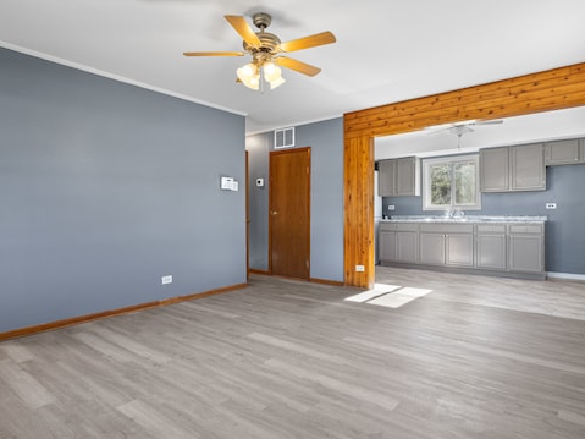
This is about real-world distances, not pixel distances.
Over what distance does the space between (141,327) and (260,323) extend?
1169 millimetres

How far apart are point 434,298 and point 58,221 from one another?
4429mm

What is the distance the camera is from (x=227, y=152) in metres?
5.26

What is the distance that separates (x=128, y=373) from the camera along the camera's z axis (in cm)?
248

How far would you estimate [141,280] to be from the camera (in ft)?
13.6

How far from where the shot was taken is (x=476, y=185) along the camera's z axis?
295 inches

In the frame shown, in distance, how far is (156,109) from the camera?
4.29 m

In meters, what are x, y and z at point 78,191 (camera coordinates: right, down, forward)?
(-2.16, -0.29, 3.55)

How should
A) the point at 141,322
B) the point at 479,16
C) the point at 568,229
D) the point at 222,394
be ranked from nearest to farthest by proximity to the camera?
the point at 222,394 → the point at 479,16 → the point at 141,322 → the point at 568,229

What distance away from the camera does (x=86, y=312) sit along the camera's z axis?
11.9 ft

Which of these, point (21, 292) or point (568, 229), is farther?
point (568, 229)

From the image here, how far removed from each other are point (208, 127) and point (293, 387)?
368cm

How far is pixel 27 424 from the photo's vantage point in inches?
73.3

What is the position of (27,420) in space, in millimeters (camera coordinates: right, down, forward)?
(-1430, 1077, 1904)

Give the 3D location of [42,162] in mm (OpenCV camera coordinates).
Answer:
(-2360, -541, 3285)

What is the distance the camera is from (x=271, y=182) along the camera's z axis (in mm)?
6371

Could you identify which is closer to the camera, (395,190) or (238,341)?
(238,341)

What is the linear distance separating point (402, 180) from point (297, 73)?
15.5 ft

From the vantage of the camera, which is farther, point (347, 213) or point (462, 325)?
point (347, 213)

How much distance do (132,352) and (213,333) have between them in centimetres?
74

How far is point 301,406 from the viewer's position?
212 centimetres

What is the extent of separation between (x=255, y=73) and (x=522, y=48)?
246 centimetres

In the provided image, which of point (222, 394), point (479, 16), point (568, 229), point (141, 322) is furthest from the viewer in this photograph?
point (568, 229)
